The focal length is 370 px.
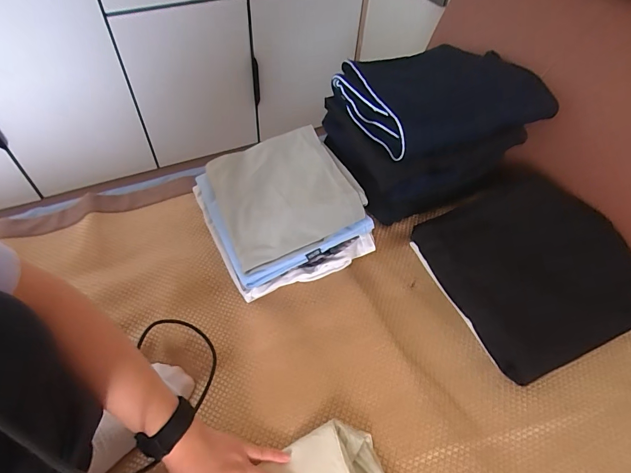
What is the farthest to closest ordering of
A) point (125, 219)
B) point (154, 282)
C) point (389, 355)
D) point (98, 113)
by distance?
point (98, 113), point (125, 219), point (154, 282), point (389, 355)

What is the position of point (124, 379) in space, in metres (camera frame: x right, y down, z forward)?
(-0.189, 0.141, 0.347)

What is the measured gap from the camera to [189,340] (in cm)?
50.4

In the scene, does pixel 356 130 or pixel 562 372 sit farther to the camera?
pixel 356 130

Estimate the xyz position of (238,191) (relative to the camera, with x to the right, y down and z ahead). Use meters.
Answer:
(-0.133, -0.077, 0.613)

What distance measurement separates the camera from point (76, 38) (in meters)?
1.02

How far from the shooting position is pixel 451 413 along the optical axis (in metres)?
0.47

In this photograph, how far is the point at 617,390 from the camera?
19.84 inches

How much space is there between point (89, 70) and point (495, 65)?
1.14 m

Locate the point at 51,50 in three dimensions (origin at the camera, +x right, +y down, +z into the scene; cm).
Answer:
(-80.7, -56.8, 105.2)

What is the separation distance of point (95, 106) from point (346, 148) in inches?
39.21

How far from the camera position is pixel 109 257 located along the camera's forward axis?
1.901 ft

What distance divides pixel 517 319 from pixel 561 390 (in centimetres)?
10.3

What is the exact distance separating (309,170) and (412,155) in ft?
0.55

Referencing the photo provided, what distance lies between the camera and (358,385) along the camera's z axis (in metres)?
0.49

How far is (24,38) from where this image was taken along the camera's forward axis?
3.360 feet

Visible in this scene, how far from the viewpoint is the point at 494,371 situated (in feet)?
1.67

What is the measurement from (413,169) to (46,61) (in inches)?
46.74

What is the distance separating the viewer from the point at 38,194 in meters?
1.20

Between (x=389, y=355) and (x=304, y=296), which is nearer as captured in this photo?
(x=389, y=355)

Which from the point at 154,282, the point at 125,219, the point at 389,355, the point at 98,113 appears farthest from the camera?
the point at 98,113

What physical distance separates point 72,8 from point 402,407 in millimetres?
1261

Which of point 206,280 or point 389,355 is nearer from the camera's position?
point 389,355
